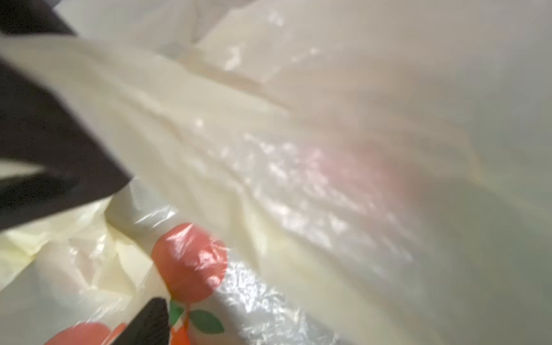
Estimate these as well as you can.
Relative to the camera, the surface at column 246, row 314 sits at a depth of 0.176 meters.
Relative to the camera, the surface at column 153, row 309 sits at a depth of 0.087 meters.
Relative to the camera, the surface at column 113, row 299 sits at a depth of 0.174 meters.
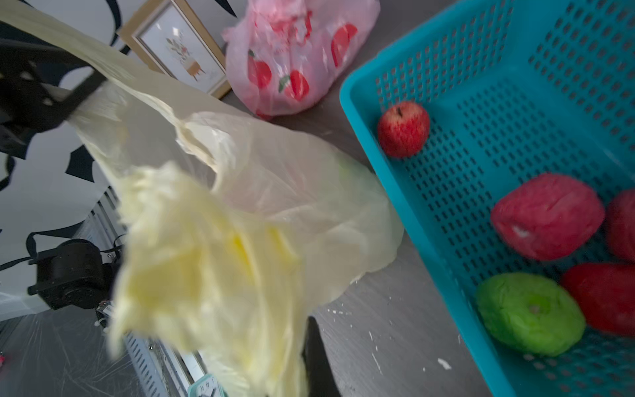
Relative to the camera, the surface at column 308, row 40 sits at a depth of 0.331 meters.
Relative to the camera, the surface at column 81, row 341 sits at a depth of 0.473 meters.
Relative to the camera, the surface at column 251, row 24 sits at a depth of 0.350 meters.
